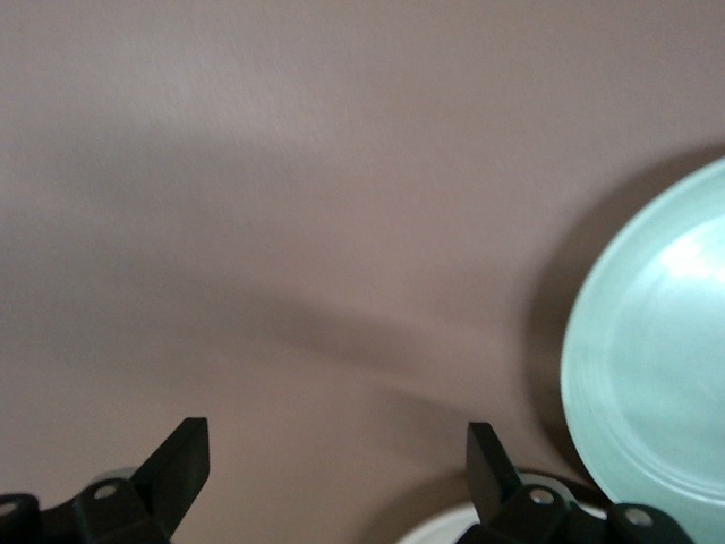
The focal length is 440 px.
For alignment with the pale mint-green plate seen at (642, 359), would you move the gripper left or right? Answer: right
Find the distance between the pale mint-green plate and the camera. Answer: 8.4 inches
